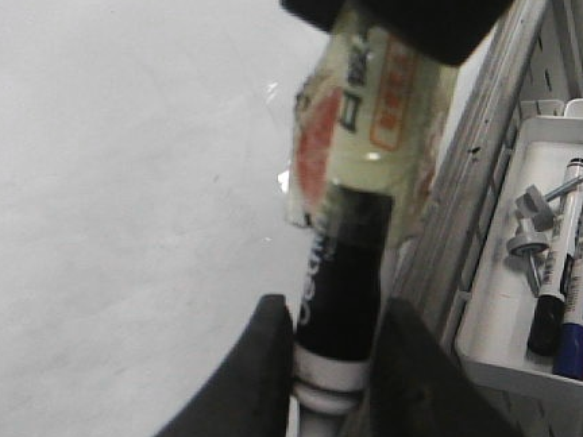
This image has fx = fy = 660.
**Question:** Could you estimate how far point column 396, row 85 is from the camera?
**Answer:** About 95 mm

**Question:** Using depth, how far is point column 365, row 324 from the white tray at column 568, row 266?
**Answer:** About 325 mm

**Question:** Out of point column 23, row 436 and the white tray at column 568, row 266, which is closer in?
**Answer:** Point column 23, row 436

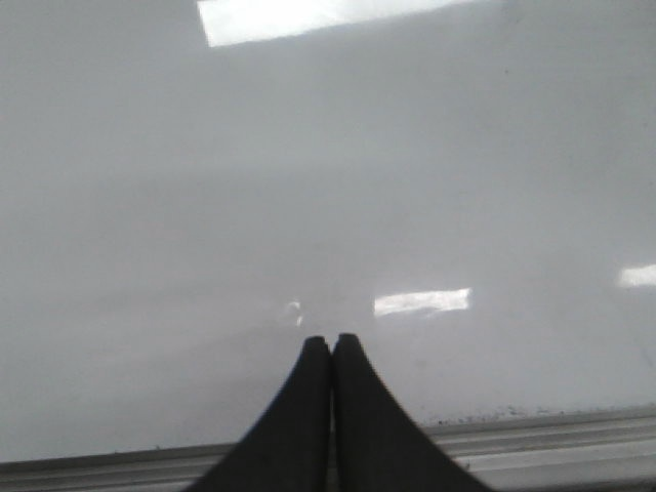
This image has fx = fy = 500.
**Question:** Could you estimate how far the whiteboard at column 328, row 173 is from the camera?
**Answer:** About 152 mm

**Question:** Using depth, how far is point column 242, row 288 from the ledge at column 554, row 436?
**Answer:** About 104 mm

